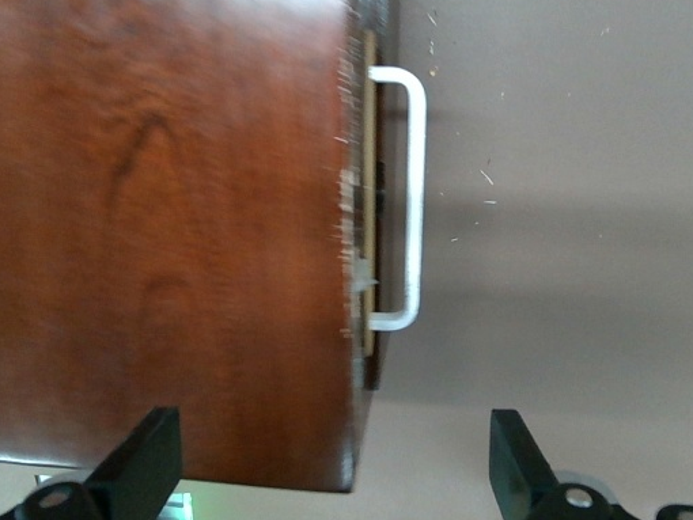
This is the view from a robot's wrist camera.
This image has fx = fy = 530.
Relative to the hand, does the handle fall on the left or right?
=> right
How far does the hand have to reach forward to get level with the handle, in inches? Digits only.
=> 7.0
